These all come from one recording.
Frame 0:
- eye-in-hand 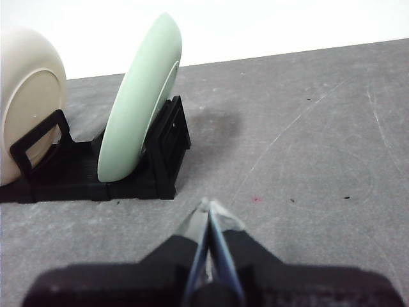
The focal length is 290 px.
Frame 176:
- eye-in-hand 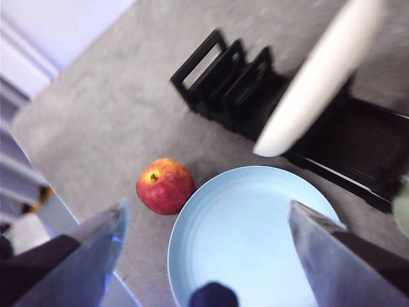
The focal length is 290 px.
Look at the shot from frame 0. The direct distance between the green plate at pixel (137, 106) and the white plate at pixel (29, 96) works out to 16.9 cm.
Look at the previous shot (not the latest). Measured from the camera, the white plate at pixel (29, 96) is 33.2 cm away.
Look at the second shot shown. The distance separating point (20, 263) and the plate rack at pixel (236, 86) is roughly 34.8 cm.
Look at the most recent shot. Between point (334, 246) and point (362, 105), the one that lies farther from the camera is point (362, 105).
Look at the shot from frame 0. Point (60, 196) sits 35.4 cm from the camera.
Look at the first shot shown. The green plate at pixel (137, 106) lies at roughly 24.9 cm from the camera.
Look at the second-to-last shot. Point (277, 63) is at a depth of 66.9 cm.
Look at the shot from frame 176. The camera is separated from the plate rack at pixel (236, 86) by 38.9 cm.
